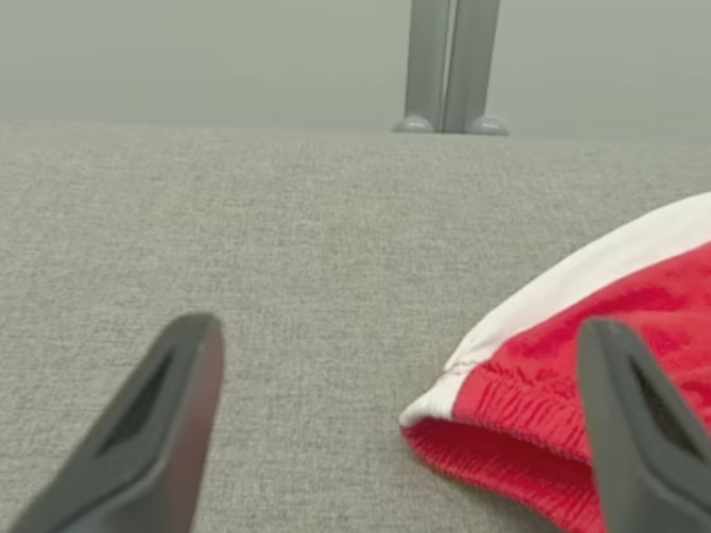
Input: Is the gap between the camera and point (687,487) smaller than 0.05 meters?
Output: nope
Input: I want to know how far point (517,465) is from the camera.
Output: Point (517,465) sits about 22.7 centimeters away.
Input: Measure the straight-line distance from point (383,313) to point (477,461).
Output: Looks like 8.2 centimeters.
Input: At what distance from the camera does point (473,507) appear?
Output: About 23.4 centimeters.
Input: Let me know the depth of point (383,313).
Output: The camera is 30.4 centimeters from point (383,313).
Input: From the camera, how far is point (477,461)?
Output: I'd estimate 23.5 centimeters.
